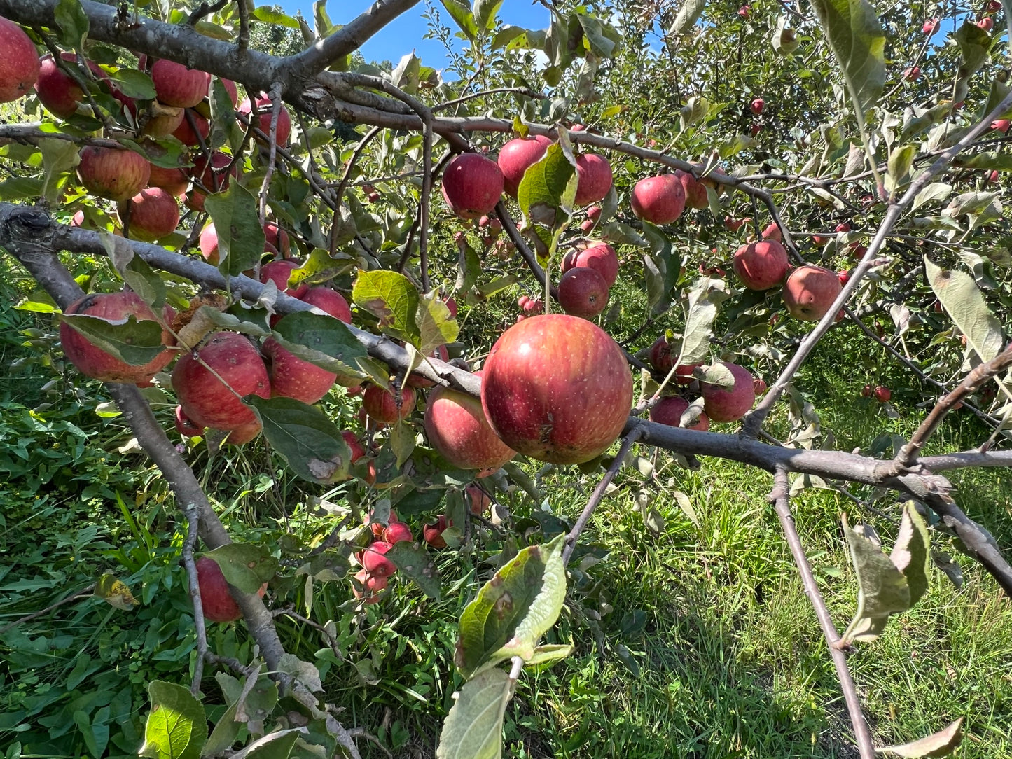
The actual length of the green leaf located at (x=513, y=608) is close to 6.8 cm.
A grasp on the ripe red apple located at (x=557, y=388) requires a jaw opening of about 8.3 cm.
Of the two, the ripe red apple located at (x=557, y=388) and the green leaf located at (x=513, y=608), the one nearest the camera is the green leaf.
